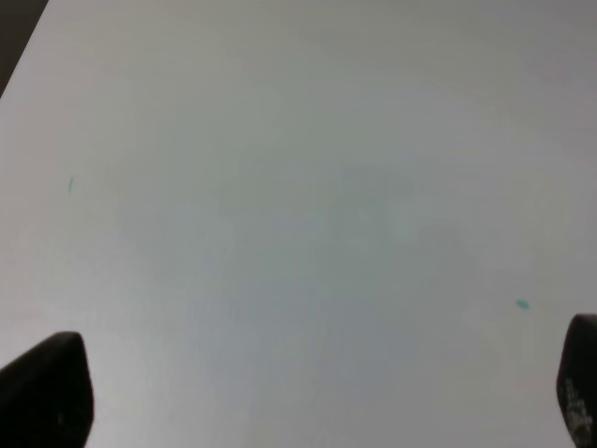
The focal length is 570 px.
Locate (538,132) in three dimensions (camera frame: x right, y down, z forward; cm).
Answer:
(21.6, -8.2, 51.6)

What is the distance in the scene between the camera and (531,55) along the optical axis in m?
0.574

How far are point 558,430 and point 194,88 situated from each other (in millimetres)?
465

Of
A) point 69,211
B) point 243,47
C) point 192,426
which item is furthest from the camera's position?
point 243,47

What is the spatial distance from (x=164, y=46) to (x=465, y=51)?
0.294 metres

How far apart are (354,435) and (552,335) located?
0.163 metres

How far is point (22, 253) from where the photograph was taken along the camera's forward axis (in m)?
0.417

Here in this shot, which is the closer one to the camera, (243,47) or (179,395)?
(179,395)

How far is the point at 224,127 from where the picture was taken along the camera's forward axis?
493 millimetres

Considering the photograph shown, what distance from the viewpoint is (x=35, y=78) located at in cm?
50.5

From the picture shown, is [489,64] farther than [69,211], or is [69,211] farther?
[489,64]

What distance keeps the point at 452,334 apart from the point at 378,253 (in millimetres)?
81

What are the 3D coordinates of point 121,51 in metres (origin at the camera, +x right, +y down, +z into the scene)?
(-0.163, -0.160, 0.533)

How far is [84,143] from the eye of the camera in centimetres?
47.3

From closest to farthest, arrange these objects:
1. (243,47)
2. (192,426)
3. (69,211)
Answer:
(192,426)
(69,211)
(243,47)

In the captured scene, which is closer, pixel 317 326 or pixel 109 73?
pixel 317 326

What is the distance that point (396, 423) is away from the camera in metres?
0.364

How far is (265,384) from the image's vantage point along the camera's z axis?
374 mm

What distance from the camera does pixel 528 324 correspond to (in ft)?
1.349

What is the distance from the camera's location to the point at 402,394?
0.376 m

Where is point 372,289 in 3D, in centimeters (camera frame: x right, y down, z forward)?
(5.4, 4.9, 42.0)

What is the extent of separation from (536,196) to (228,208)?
256 millimetres

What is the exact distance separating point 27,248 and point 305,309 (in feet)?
0.678
